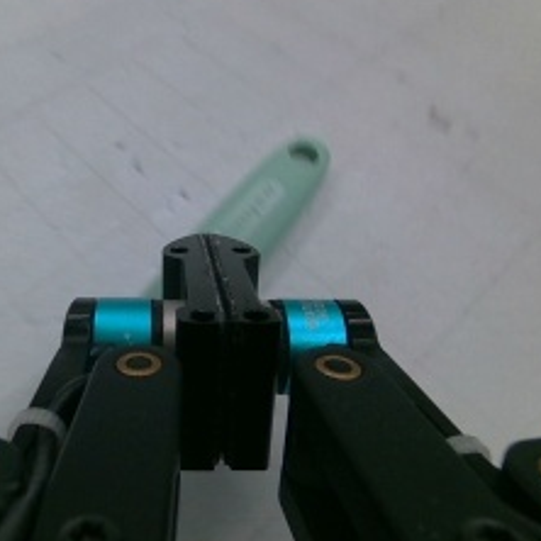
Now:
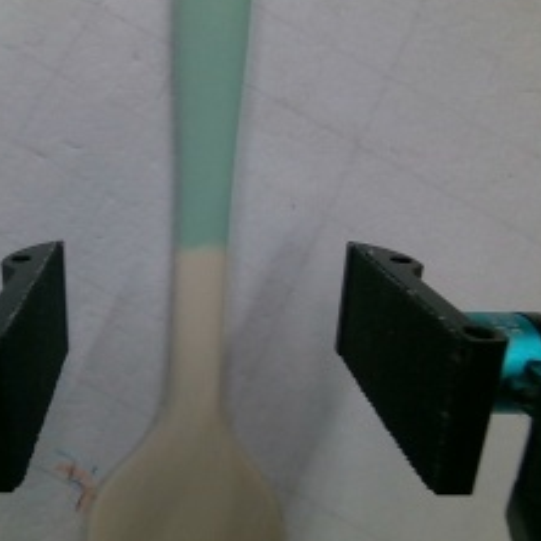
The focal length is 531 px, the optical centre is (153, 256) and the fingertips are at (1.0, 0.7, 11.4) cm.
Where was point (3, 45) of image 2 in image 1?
[48, 223]
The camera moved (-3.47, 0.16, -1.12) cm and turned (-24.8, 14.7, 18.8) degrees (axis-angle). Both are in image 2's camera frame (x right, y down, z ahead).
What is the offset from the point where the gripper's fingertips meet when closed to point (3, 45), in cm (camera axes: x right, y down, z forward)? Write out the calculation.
In image 1: (48, 223)
Lens distortion: small
Corrected for the turn = (48, 223) rotated by (24.8, -14.7, -18.8) degrees = (-177, 29)
Shift in x = -177 − 3 = -180 px
Pixels from centre = -177 − 153 = -330 px
Depth = (focal length × move right − pixels from centre × move ahead) / shift = (531 × (-3.47) − (-330) × (-1.12)) / (-180) = (-1842.57 − 369.6) / (-180) = -2212.17 / (-180) = 12.3 cm
Right of the camera = (x − centre x) × depth / focal length = (3 − 153) × 12.3 / 531 = -3.5 cm
Down from the camera = (y − centre y) × depth / focal length = (45 − 256) × 12.3 / 531 = -4.9 cm
Offset = (right, down, depth) − fingertips = (-3.5, -4.9, 12.3) − (1.0, 0.7, 11.4) = (-4.5, -5.6, 0.9) cm
Is that point where the fingertips would close? no
